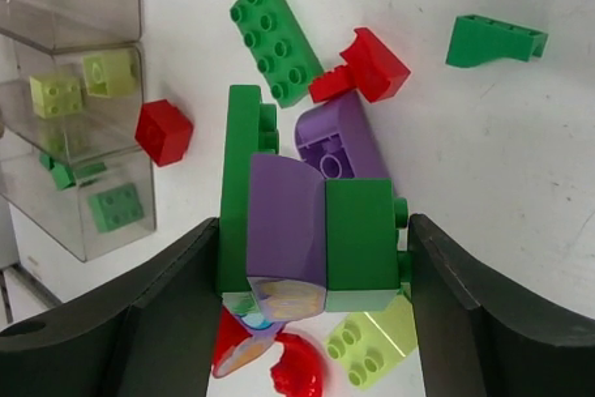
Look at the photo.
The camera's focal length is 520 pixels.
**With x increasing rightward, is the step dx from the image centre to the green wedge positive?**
yes

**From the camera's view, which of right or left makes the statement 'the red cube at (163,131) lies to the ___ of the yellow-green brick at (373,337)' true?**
left

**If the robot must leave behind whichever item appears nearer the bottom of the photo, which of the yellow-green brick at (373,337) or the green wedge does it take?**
the green wedge

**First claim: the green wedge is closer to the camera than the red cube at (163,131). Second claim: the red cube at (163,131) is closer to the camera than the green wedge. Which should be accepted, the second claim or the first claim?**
the first claim

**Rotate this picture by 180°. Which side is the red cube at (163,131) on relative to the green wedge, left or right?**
right

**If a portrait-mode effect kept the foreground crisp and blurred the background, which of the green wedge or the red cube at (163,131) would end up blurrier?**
the red cube

